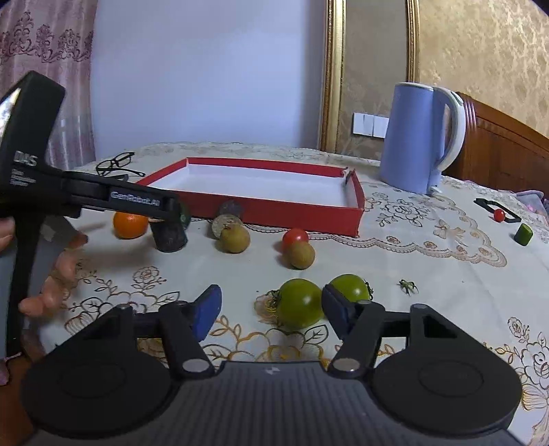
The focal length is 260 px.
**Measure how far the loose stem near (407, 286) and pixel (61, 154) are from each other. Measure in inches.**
Around 58.0 in

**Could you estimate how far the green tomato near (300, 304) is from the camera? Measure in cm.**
Around 15.8 cm

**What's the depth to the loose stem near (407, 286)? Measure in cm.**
Around 20.5 cm

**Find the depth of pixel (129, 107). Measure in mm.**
Around 1041 mm

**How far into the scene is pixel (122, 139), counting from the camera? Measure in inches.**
Around 44.0 in

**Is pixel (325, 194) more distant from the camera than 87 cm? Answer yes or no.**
No

